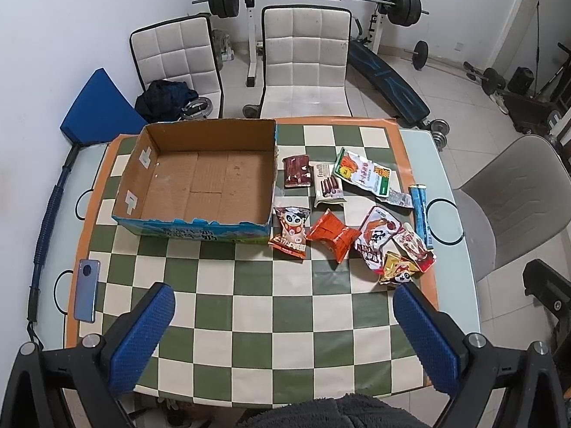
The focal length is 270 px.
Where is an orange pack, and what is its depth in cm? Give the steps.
Location: (332, 234)
Edge pixels: (316, 221), (350, 248)
Size in pixels = sqrt((350 - 316)^2 + (248 - 221)^2) = 43 px
Physical size ≈ 8.3 cm
Depth = focal length * physical size / size in pixels = 270 * 8.3 / 43 = 52.1 cm
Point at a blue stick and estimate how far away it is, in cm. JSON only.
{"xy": [420, 215], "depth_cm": 52.2}
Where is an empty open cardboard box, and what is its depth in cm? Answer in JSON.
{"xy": [199, 185], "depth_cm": 55.9}
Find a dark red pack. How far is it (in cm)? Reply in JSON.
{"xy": [296, 171], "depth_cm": 57.4}
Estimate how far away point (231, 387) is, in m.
0.380
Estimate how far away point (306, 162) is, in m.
0.584
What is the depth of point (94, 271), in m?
0.470
